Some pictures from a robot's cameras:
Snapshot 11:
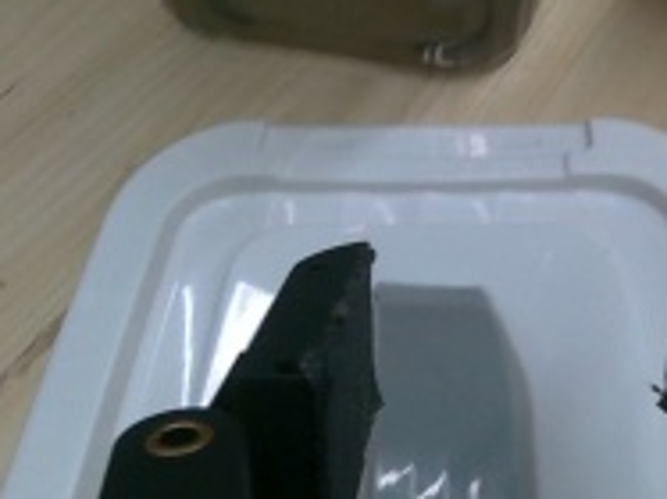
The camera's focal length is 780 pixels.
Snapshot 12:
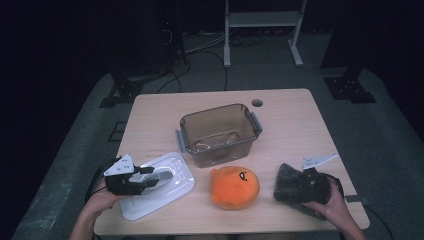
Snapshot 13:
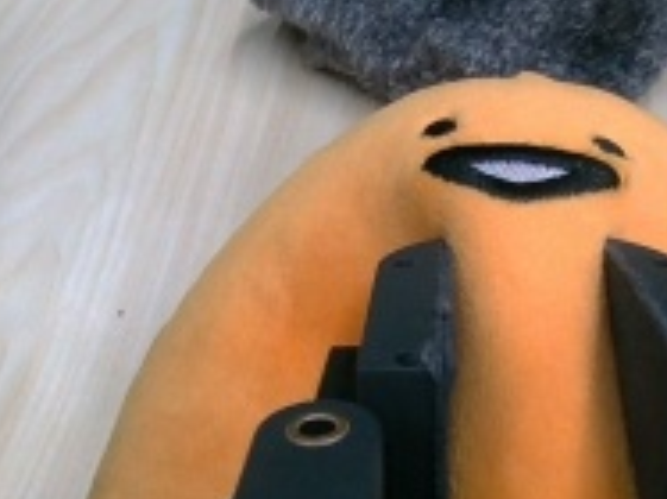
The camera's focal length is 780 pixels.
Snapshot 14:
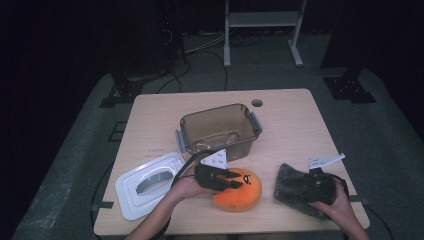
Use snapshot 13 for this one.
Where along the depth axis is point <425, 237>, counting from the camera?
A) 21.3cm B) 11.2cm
B) 11.2cm
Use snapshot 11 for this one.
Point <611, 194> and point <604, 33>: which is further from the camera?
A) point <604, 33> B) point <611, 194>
A) point <604, 33>
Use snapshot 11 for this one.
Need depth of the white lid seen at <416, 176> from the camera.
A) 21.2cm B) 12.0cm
A) 21.2cm
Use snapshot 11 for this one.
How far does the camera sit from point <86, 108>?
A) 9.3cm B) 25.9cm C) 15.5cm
B) 25.9cm
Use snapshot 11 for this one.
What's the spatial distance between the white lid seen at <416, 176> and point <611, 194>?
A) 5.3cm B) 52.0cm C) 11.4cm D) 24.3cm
A) 5.3cm
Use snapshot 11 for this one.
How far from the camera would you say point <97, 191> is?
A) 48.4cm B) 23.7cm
B) 23.7cm
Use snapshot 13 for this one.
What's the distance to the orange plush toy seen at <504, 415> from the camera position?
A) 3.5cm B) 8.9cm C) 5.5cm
B) 8.9cm
